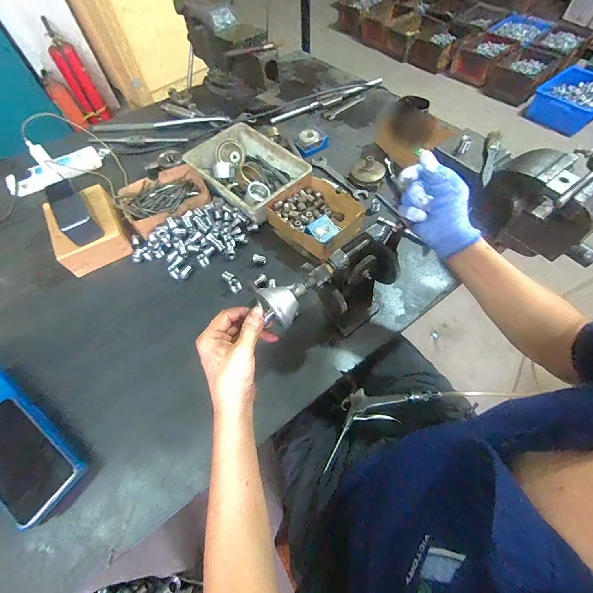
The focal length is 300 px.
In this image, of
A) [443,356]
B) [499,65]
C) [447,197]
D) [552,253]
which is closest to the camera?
[447,197]

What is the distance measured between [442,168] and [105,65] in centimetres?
232.7

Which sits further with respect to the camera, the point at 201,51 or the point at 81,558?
the point at 201,51

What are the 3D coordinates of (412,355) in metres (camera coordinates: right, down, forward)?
(0.236, 0.120, 0.607)

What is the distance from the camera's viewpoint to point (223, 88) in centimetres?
90.3

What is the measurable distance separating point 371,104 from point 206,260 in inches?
25.83

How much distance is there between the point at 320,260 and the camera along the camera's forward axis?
1.910 feet

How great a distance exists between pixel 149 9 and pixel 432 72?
6.146 ft

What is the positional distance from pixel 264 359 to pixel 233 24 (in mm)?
946

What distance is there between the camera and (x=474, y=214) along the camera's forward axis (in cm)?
58.6

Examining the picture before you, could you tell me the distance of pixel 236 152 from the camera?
2.356 ft

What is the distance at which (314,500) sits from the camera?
1.545 feet

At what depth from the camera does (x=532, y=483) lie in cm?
18.3

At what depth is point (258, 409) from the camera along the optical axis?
45.7cm

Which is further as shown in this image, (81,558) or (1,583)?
(1,583)

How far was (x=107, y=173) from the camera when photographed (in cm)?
76.3

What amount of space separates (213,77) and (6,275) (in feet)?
2.527

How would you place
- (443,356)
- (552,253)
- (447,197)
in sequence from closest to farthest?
1. (447,197)
2. (552,253)
3. (443,356)

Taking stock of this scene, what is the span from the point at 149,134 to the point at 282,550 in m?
1.030

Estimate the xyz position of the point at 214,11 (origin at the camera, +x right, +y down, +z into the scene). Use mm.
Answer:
(-225, -777, 815)

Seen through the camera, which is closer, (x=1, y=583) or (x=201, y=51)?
(x=1, y=583)

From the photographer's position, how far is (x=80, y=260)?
57.2 cm

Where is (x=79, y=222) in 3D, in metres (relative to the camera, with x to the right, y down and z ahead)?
(-0.387, -0.132, 0.534)
